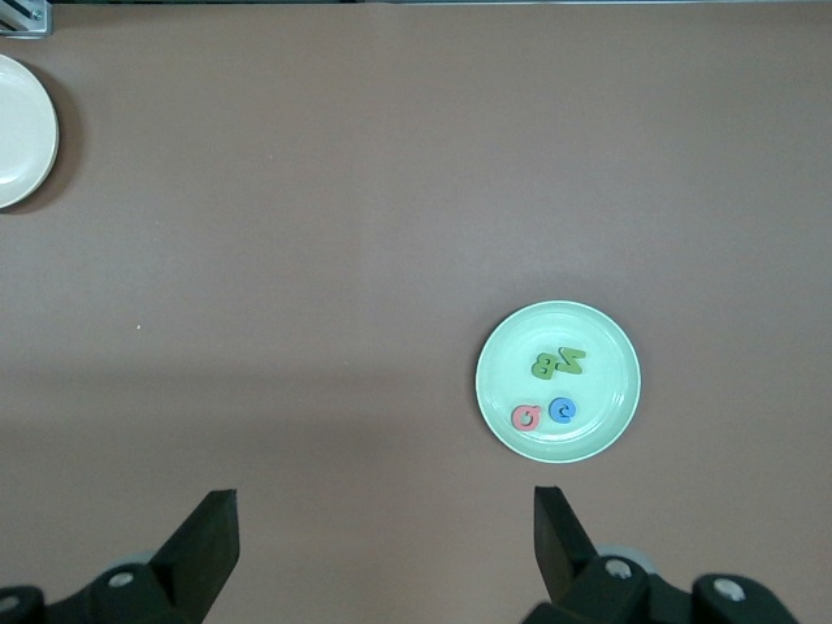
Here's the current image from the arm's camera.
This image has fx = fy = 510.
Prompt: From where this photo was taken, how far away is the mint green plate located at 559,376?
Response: Depth: 63.0 cm.

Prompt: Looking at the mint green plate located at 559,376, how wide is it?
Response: 20.0 cm, roughly.

